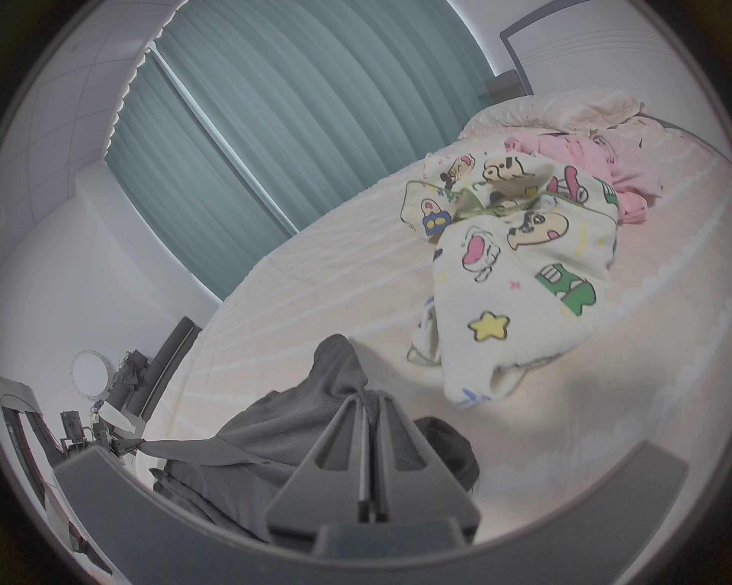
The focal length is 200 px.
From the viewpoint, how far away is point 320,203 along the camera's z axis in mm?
1439

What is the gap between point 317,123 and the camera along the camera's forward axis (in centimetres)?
106.1

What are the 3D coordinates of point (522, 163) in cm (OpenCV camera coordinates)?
(13.5, -11.1, 12.3)

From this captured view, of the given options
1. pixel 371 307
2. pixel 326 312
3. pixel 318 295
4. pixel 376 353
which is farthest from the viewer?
pixel 318 295

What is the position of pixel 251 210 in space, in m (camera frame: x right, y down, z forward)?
(-0.977, -0.704, 1.474)

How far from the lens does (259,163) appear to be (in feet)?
4.038

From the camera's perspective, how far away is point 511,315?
0.095m

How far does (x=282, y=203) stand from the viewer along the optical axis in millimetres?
1443

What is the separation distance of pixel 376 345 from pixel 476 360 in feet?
0.377

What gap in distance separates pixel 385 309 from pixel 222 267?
230.8 centimetres

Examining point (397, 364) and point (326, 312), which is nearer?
point (397, 364)

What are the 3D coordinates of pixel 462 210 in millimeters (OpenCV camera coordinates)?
(106, -90, 194)

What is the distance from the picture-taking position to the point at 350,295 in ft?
0.958

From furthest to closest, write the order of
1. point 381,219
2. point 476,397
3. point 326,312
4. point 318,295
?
point 381,219, point 318,295, point 326,312, point 476,397

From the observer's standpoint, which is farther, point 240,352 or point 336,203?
point 336,203

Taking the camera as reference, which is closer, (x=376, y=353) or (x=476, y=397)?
(x=476, y=397)

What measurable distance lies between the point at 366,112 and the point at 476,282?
1.462 m

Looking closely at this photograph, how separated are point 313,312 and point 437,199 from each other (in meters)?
0.244

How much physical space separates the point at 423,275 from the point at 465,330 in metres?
0.132

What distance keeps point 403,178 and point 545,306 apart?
0.733 meters

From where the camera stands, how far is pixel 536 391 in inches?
3.60

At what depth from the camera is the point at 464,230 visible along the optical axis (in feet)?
0.558

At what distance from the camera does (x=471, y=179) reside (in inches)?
6.63
